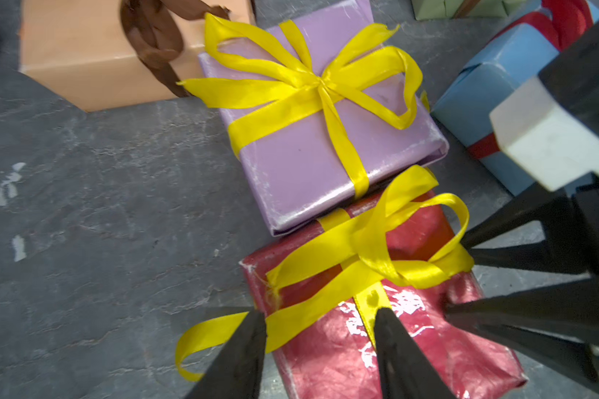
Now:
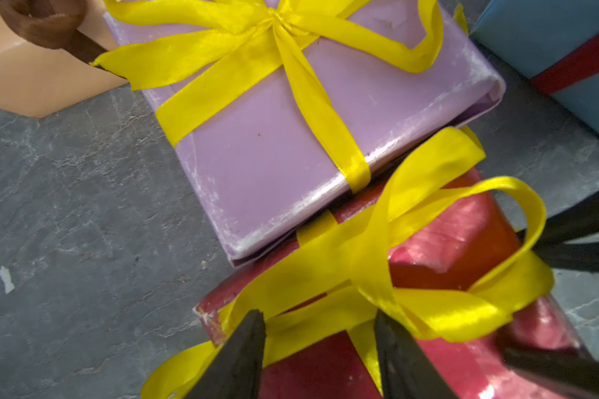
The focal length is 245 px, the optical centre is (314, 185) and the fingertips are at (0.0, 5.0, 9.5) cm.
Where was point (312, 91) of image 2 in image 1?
[338, 128]
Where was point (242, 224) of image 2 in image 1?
[284, 205]
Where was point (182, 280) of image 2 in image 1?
[195, 264]
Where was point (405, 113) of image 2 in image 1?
[391, 151]
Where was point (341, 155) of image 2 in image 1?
[352, 170]
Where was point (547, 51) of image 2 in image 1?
[476, 131]
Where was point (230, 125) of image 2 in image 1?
[281, 141]
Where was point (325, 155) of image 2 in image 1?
[342, 169]
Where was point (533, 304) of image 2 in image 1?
[461, 279]
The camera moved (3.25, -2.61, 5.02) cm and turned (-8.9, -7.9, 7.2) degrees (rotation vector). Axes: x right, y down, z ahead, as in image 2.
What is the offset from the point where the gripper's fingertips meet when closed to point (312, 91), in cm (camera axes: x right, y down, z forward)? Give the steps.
In image 1: (338, 128)
Lens distortion: small
Without the rotation = (338, 128) rotated by (8.9, 7.9, -7.2) degrees = (364, 79)
Disparity in x = 364 - 312 = 52 px
Pixels from centre = 364 - 314 = 50 px
Depth = (focal length · move right - pixels from centre · move ahead) / disparity = (245 · 3.25 - 50 · 5.02) / 52 = (796.25 - 251) / 52 = 545.25 / 52 = 10.5 cm
Right of the camera ≈ -0.1 cm
Down from the camera ≈ -3.8 cm
Offset = (right, down, depth) - fingertips = (-0.1, -3.8, 10.5) - (0.0, 5.0, 9.5) = (-0.1, -8.8, 1.0) cm
Between the fingers? no
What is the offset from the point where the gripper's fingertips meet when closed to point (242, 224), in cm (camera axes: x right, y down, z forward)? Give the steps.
In image 1: (284, 205)
Lens distortion: small
Without the rotation = (284, 205) rotated by (8.9, 7.9, -7.2) degrees = (318, 168)
Disparity in x = 318 - 242 = 76 px
Pixels from centre = 318 - 314 = 4 px
Depth = (focal length · move right - pixels from centre · move ahead) / disparity = (245 · 3.25 - 4 · 5.02) / 76 = (796.25 - 20.08) / 76 = 776.17 / 76 = 10.2 cm
Right of the camera = (x - centre x) · depth / focal length = (242 - 314) · 10.2 / 245 = -3.0 cm
Down from the camera = (y - centre y) · depth / focal length = (224 - 185) · 10.2 / 245 = 1.6 cm
Offset = (right, down, depth) - fingertips = (-3.0, 1.6, 10.2) - (0.0, 5.0, 9.5) = (-3.0, -3.4, 0.7) cm
Between the fingers? no
